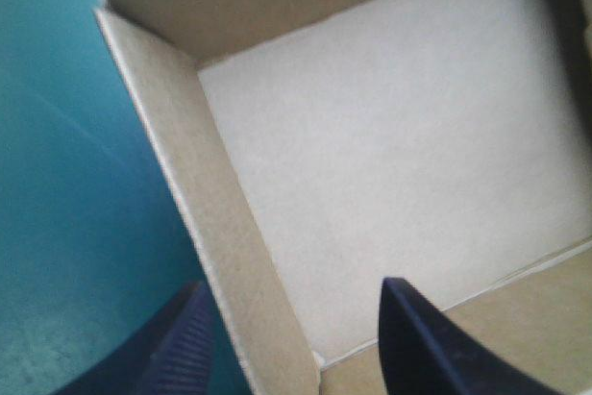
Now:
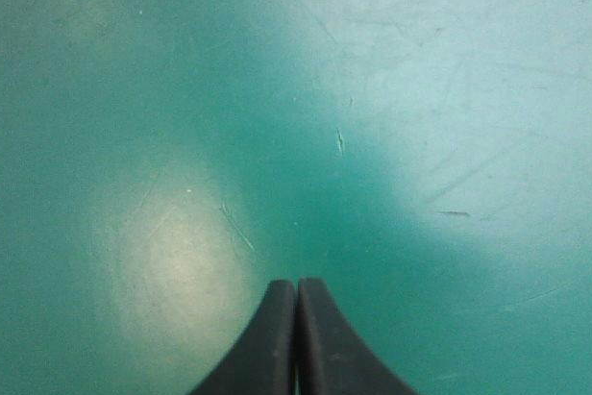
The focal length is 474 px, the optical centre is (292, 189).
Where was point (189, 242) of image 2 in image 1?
out of view
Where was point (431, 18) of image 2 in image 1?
out of view
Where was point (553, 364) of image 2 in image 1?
out of view
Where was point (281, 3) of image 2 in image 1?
out of view
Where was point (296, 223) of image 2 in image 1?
out of view
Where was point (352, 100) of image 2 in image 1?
out of view
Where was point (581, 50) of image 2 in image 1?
out of view
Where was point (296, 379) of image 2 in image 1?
on the gripper
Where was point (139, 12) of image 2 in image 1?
out of view
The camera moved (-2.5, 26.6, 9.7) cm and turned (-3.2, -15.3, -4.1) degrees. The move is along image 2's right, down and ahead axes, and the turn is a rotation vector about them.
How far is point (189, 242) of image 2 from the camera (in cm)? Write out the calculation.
In image 1: out of view, so can't triangulate
Estimated depth ~ 19.7 cm
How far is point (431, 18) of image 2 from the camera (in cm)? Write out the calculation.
In image 1: out of view, so can't triangulate
Estimated depth ~ 17.7 cm
